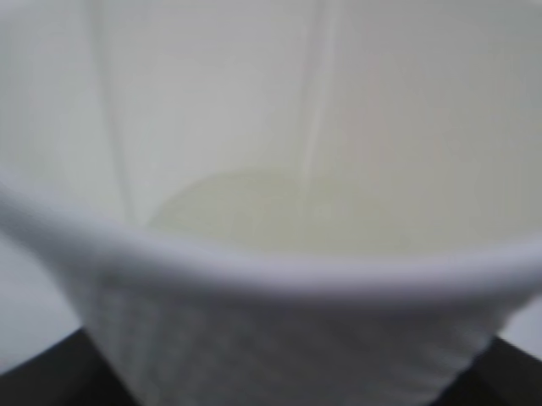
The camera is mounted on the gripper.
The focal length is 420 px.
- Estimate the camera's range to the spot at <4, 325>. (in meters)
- Maybe 0.196 m.
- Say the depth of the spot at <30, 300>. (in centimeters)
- Estimated at 20.9 cm.
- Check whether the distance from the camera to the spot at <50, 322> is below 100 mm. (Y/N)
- N
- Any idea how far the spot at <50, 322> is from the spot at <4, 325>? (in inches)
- Looks like 0.8 in.
